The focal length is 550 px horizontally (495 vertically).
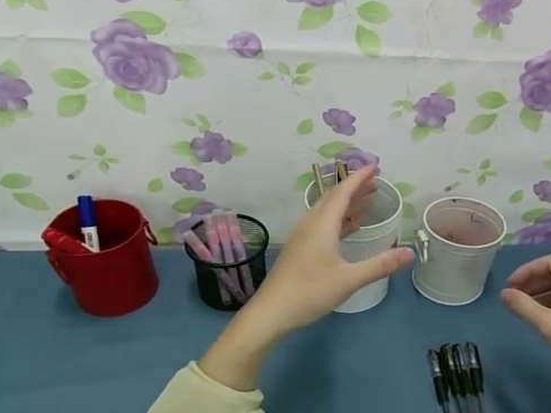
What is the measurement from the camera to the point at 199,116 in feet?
2.06

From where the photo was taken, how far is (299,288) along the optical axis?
41.9cm

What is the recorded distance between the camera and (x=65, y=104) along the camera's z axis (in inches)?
24.25

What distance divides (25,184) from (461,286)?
521 millimetres

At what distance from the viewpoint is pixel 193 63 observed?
588 mm

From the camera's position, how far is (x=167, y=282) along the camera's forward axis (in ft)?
2.27

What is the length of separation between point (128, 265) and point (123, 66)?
23.3cm

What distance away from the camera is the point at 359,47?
571mm

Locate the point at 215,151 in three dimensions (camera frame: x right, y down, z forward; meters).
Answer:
(-0.068, -0.072, 0.656)

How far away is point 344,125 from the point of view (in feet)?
2.08

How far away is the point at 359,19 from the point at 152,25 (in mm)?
206

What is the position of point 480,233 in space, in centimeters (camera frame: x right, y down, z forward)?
(25.4, 3.8, 65.5)

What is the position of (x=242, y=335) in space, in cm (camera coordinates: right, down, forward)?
(-2.3, 10.6, 41.2)

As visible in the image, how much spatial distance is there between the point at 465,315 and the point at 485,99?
11.19 inches

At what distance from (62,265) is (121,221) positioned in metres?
0.09

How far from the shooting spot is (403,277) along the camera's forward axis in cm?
67.8

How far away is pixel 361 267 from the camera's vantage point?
423 millimetres
